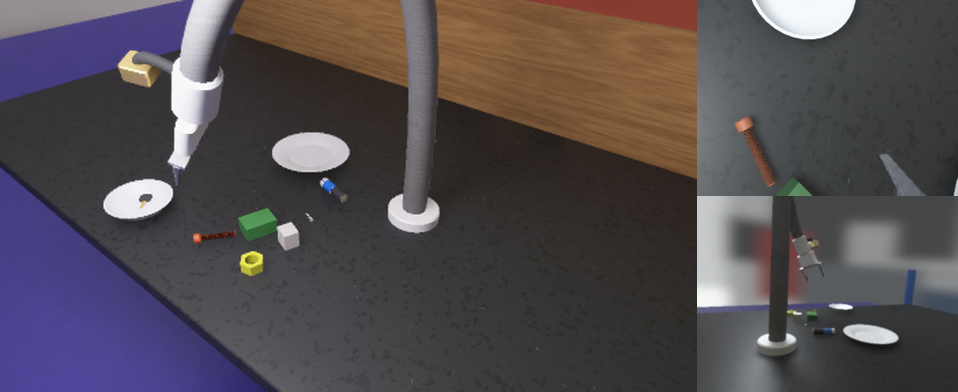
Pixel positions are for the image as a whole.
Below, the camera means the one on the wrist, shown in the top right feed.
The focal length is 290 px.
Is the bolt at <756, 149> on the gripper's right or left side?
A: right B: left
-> B
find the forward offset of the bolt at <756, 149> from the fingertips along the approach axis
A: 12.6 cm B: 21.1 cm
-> A
